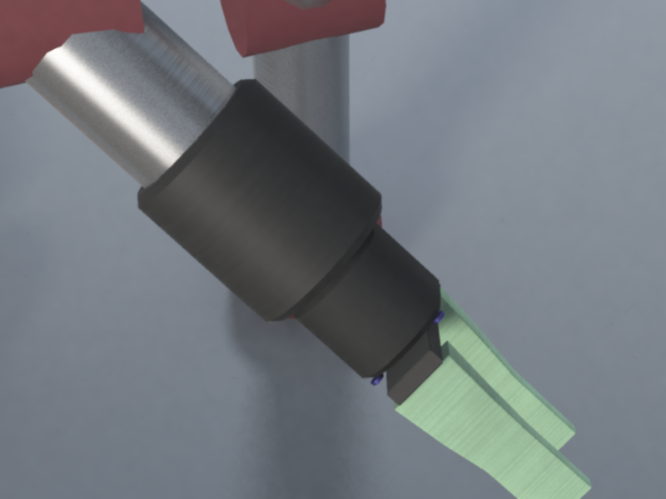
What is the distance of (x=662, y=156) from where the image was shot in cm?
119.3

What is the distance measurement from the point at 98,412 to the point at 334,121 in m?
0.183

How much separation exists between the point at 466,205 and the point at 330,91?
0.167 m

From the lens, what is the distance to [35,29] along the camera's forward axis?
0.700m

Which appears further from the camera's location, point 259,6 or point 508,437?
point 259,6

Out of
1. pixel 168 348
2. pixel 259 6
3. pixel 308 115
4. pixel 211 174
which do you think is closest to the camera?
pixel 211 174

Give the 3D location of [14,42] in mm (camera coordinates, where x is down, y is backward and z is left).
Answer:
(-64, -700, 98)

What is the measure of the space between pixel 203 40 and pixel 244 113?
0.546 meters

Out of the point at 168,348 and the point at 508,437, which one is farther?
the point at 168,348

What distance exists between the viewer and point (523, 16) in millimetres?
1263

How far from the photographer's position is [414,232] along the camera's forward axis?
3.807 ft

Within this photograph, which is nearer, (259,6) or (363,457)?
(259,6)

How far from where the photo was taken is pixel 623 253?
1.150 metres

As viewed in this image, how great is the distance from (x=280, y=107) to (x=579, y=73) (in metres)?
0.529

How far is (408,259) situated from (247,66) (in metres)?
0.511

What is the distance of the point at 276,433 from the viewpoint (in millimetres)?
1079

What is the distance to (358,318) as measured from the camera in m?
0.723

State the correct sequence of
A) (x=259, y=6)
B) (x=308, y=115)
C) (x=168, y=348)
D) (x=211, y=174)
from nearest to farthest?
(x=211, y=174), (x=259, y=6), (x=308, y=115), (x=168, y=348)

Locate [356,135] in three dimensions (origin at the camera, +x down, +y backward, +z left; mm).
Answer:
(-61, -1205, -13)

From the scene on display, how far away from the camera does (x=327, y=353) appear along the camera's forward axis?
1.111 m

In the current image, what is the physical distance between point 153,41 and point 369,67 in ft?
1.739

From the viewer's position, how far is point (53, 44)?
0.705 metres

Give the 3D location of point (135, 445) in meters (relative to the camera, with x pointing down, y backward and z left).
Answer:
(0.093, -1.076, 0.093)
